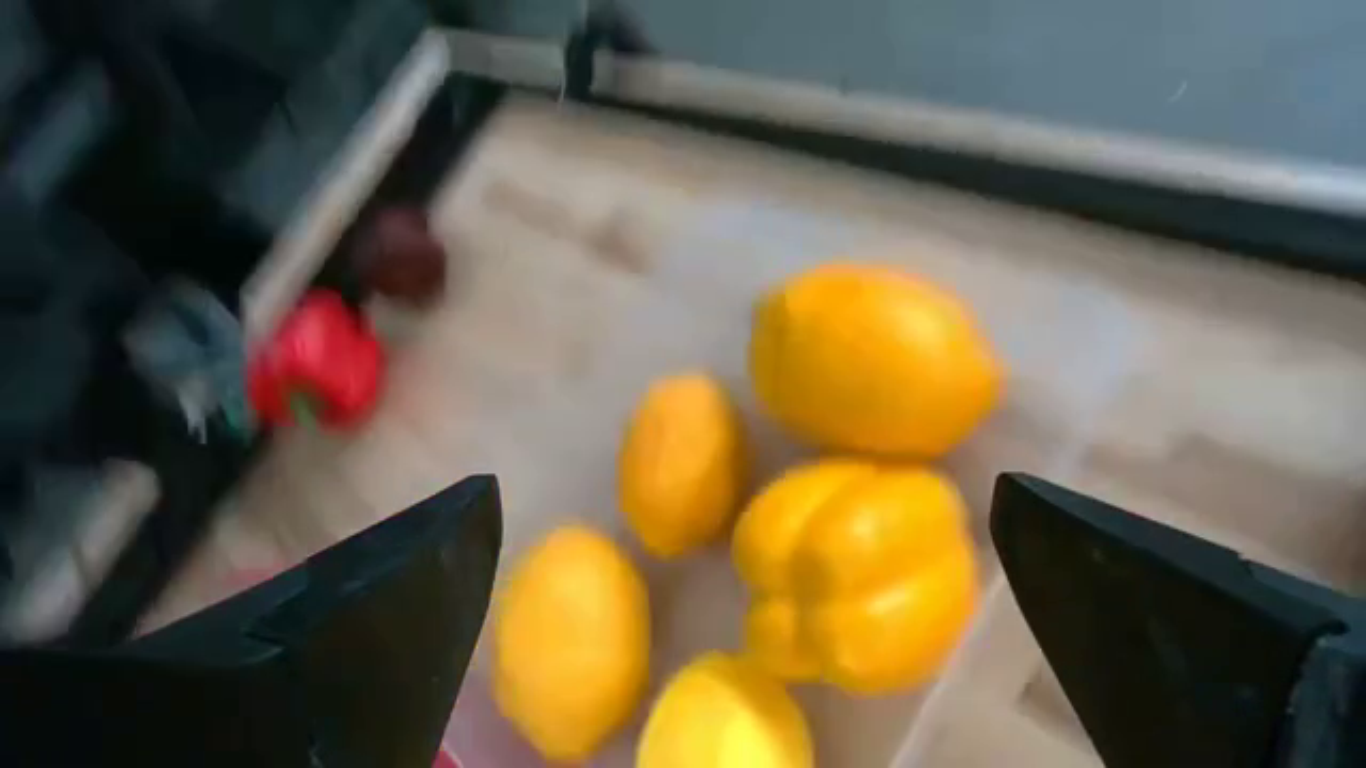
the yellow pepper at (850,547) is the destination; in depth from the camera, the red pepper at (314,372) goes closer
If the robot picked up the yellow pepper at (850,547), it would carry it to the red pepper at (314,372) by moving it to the left in the frame.
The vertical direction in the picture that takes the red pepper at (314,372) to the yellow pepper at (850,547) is down.
